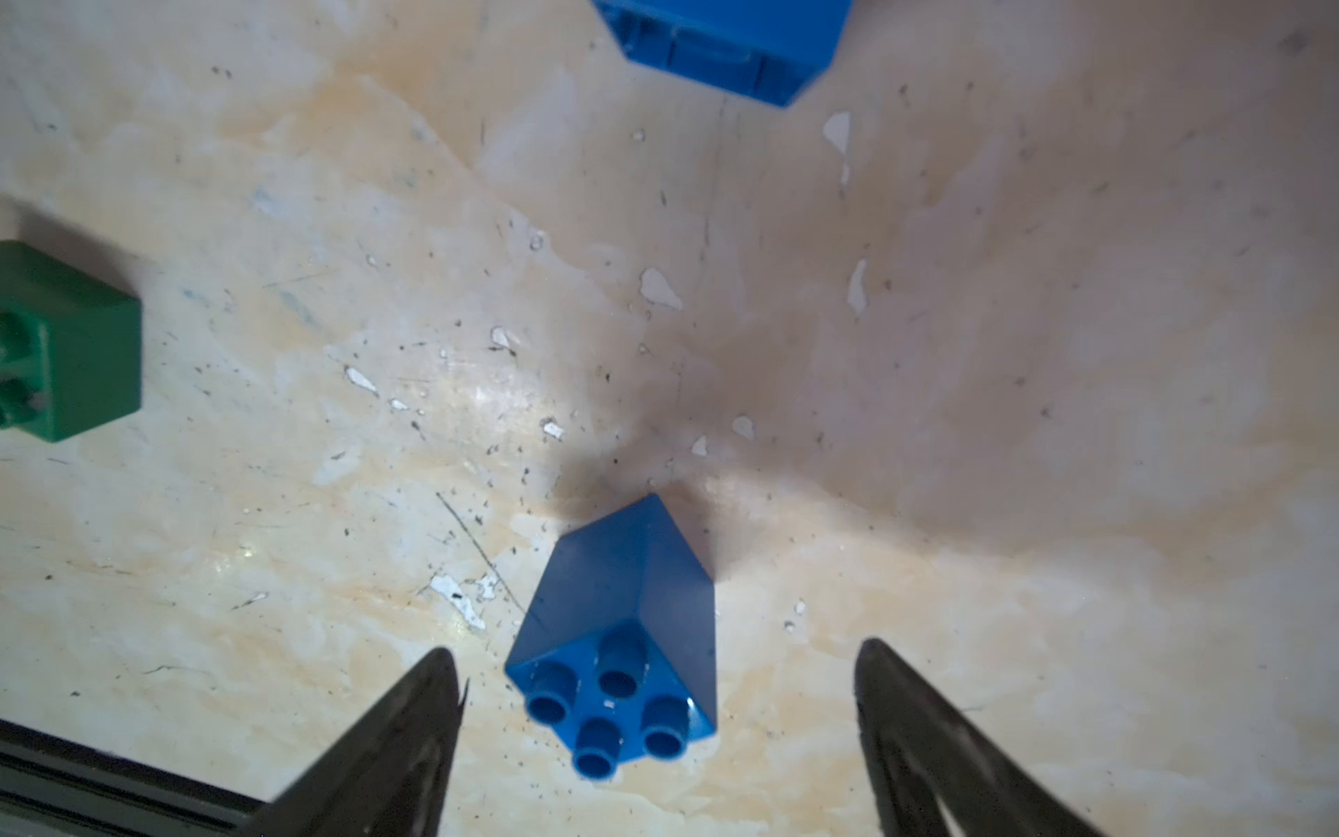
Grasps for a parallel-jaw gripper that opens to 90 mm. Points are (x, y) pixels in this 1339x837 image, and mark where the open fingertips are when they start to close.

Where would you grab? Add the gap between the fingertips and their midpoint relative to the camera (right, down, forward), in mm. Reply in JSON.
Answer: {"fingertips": [[476, 493], [794, 663]], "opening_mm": 87, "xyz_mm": [-3, 40, 114]}

